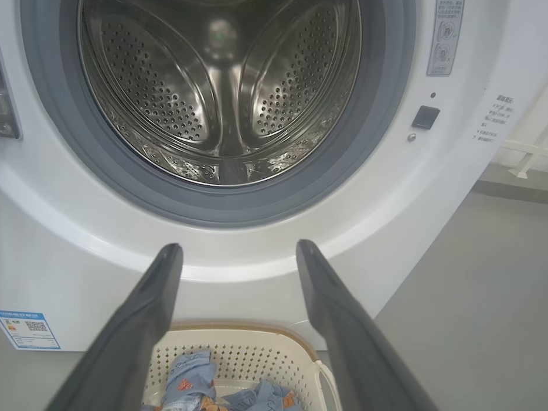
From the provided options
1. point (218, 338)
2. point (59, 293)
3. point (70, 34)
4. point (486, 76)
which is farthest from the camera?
point (218, 338)

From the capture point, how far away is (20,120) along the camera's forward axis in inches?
8.82

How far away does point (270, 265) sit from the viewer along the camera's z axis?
0.392 m

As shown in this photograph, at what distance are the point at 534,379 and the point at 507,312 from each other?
0.176m

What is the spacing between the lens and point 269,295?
0.418 meters

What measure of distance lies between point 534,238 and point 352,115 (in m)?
1.205

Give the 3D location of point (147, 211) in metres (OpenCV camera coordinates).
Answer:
(-0.139, 0.008, 0.312)

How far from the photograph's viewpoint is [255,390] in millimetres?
461

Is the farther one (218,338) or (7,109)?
(218,338)

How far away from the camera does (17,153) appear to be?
24.1 centimetres

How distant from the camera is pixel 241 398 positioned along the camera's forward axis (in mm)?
442

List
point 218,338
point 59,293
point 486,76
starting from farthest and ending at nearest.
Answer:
point 218,338
point 59,293
point 486,76

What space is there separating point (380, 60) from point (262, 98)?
325 millimetres

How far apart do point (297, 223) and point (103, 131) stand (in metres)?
0.235

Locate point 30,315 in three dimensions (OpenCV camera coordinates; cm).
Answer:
(-33.0, 15.0, 36.3)

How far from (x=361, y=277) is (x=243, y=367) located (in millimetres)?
240

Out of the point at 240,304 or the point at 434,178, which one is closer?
the point at 434,178

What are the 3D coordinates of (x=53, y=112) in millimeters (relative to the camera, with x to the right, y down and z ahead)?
(-184, -78, 224)

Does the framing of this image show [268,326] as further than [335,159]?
Yes

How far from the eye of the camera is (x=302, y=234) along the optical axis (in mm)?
374

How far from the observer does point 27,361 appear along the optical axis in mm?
423

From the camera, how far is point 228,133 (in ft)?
1.867

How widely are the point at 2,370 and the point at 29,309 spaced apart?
0.158 metres
